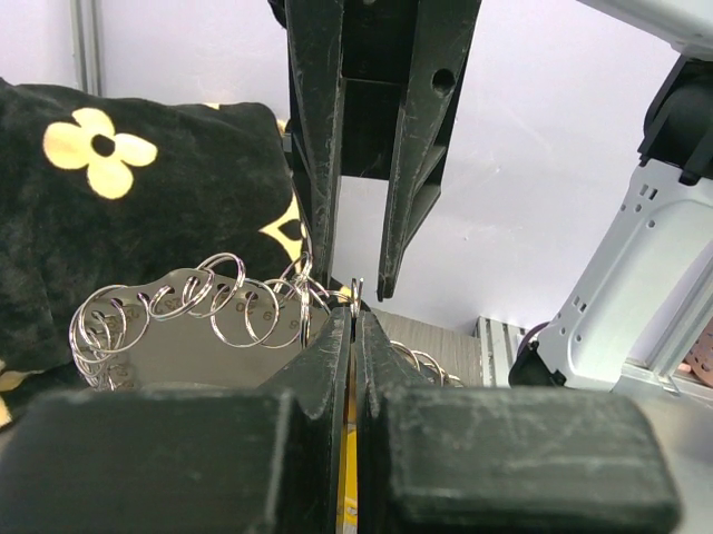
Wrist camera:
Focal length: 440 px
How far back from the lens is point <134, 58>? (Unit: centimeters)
69.5cm.
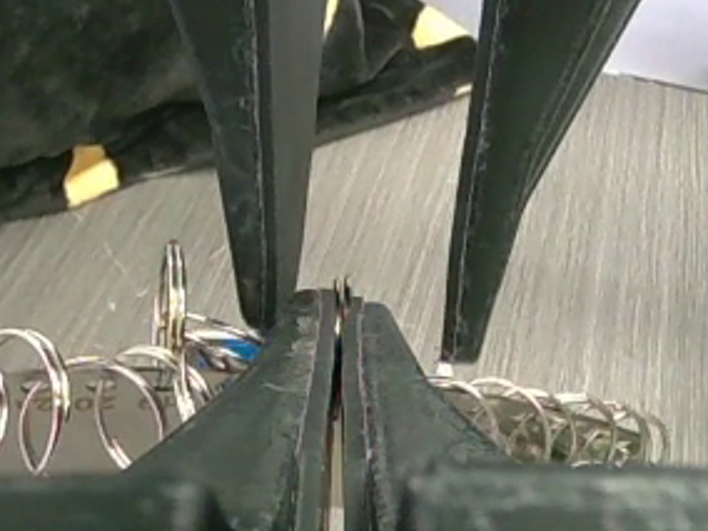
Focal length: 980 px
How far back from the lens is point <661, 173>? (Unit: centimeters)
61.1cm.
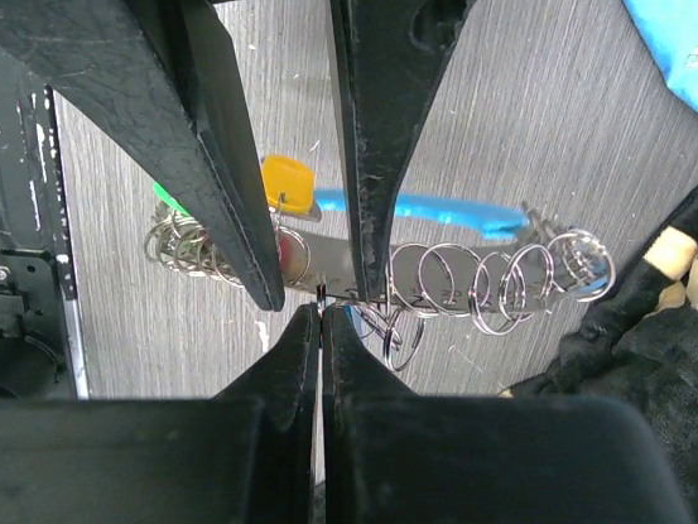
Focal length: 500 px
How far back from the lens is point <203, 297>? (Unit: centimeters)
40.1cm.
